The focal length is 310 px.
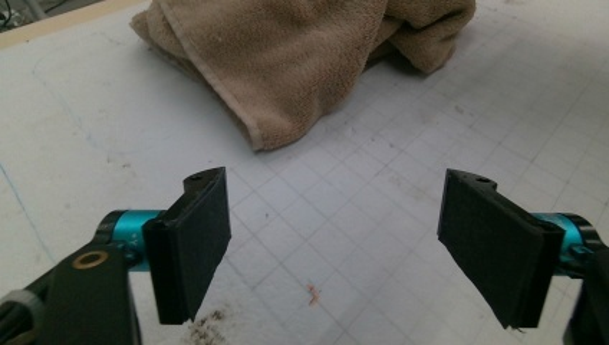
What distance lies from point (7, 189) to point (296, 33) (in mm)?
218

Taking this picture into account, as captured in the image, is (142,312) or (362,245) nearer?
(142,312)

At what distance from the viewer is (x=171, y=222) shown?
0.069 metres

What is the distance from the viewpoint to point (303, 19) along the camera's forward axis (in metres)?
0.226

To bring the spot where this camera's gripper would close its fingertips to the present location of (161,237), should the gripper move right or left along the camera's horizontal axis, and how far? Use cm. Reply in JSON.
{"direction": "left", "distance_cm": 4.1}

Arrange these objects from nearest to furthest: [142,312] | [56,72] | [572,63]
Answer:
[142,312], [56,72], [572,63]

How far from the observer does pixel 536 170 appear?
0.719 feet

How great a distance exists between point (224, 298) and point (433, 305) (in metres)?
0.109

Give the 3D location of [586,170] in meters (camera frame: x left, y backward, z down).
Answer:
(-0.201, -0.220, -0.002)

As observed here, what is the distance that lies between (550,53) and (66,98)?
445 mm

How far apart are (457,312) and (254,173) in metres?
0.143

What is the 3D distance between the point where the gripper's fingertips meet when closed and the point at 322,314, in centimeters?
7.9

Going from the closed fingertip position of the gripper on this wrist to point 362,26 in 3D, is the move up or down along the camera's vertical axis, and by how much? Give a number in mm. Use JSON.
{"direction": "up", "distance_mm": 112}

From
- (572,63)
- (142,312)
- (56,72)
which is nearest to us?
(142,312)

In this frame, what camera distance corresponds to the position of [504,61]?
0.979 feet

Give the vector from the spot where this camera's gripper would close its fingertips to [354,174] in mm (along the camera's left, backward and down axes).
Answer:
(-24, -99, -6)

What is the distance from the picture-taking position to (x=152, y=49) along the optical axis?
0.931ft

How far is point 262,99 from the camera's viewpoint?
0.230 metres

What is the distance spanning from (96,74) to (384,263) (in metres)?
0.281

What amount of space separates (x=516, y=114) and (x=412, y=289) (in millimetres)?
182

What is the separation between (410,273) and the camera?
0.172 m

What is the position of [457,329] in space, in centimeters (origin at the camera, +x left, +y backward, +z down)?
(-7.7, -15.5, 7.9)

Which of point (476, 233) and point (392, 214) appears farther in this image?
point (392, 214)

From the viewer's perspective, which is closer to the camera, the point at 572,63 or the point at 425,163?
the point at 425,163

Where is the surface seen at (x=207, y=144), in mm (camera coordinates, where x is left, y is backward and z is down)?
(70, -224, -20)

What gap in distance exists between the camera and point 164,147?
0.221m

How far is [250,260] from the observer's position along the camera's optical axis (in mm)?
174
